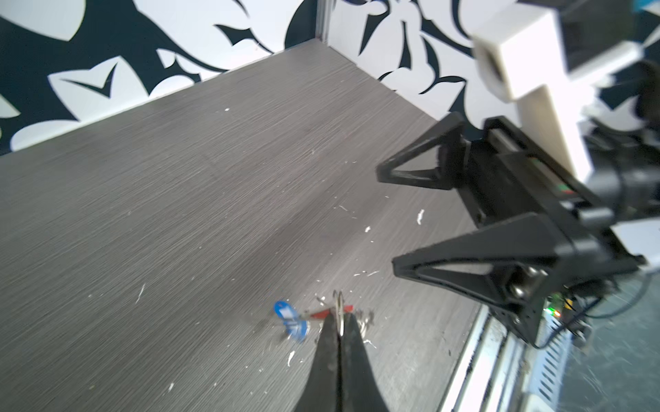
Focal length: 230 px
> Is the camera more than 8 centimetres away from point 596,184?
yes
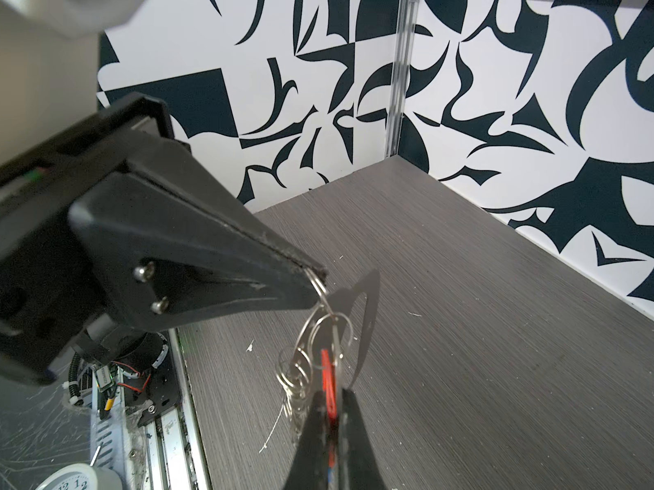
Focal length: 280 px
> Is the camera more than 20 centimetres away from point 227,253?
no
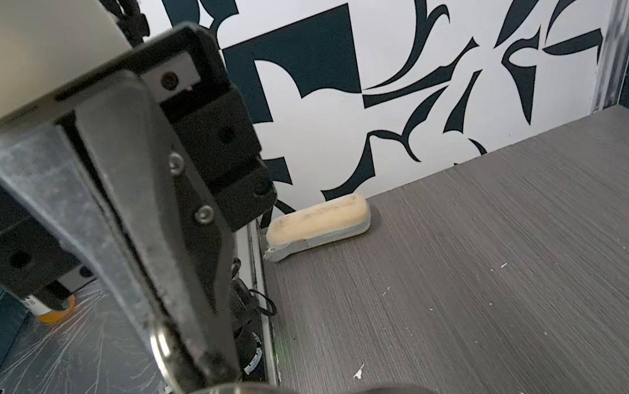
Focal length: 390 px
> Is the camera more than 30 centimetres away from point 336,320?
yes
